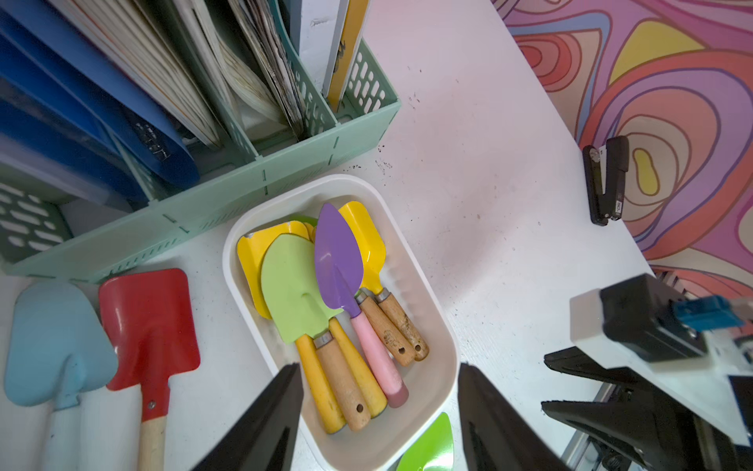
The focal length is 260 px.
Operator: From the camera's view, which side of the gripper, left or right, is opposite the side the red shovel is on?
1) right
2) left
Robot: 1)
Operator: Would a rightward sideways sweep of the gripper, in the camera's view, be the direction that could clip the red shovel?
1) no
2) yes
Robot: 1)
